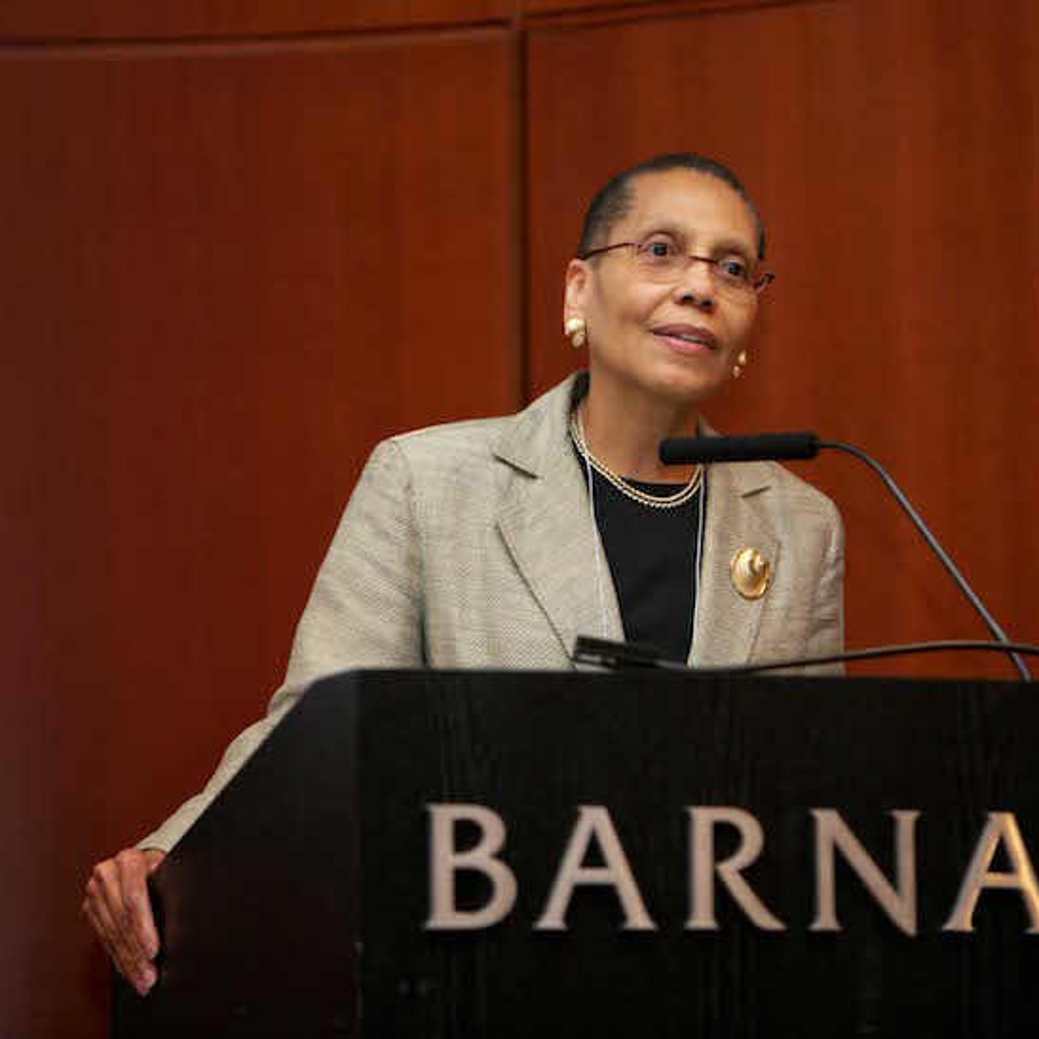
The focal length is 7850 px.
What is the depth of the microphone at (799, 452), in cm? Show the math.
Edge pixels: (661, 444), (1028, 667)
Physical size across the line of sight ≈ 27.3 cm
Size in pixels = √((1028 - 661)² + (667 - 444)²) = 429 px
Distance = focal length · physical size / size in pixels = 7850 · 27.3 / 429 = 499.5 cm
